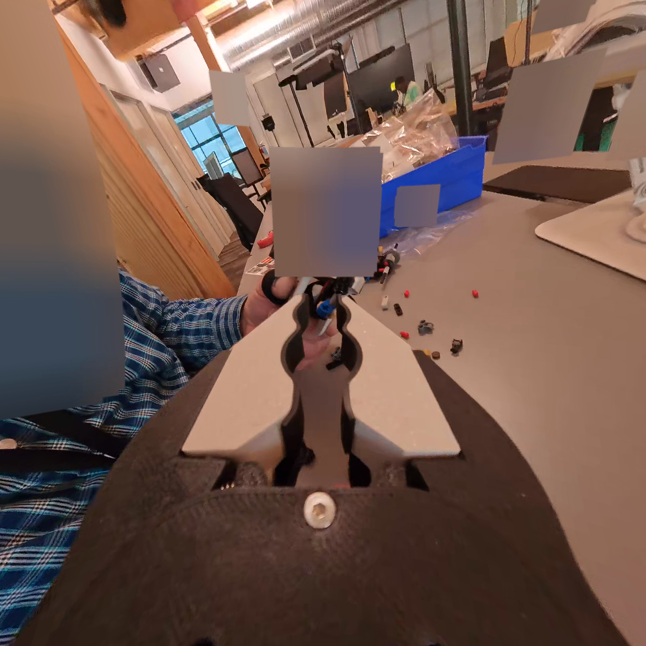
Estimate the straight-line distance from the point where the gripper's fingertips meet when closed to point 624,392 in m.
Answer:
0.223

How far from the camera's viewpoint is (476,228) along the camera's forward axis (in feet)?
1.462

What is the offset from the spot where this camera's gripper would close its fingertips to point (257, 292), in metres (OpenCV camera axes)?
(-0.067, -0.017, 0.124)

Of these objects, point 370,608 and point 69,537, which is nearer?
point 370,608

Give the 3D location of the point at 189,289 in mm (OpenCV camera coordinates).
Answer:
(-398, -101, 809)

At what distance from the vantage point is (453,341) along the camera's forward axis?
0.273 meters

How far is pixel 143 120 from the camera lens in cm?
411.7

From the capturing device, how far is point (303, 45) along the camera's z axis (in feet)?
16.337

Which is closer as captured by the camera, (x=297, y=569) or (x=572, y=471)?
(x=297, y=569)

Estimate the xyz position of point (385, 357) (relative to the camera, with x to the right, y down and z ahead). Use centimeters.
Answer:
(2.1, 1.2, 9.1)

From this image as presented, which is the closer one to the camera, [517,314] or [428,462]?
[428,462]

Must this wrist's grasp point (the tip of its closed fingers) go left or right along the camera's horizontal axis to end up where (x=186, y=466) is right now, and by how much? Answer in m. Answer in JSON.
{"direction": "left", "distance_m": 0.031}

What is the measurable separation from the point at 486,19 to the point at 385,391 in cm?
778.9

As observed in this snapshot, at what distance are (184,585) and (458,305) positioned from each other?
1.116ft

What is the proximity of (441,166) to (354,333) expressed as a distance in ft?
1.736

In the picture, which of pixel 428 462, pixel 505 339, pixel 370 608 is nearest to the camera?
pixel 370 608

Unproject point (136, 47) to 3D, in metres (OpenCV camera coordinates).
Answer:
(-2.587, -3.831, 3.766)

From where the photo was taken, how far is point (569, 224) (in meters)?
0.354

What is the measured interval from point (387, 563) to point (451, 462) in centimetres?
2.7

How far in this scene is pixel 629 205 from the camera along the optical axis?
338mm

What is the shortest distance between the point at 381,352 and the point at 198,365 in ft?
1.164

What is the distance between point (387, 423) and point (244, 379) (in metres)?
0.043

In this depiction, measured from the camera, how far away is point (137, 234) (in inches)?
28.14

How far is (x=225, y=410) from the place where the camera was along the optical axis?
0.237 feet

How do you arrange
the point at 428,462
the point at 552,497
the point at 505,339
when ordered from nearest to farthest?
the point at 428,462 < the point at 552,497 < the point at 505,339

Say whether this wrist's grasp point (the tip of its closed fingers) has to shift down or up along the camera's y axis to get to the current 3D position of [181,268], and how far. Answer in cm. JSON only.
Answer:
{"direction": "up", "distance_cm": 14.0}

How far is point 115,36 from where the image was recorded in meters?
3.677
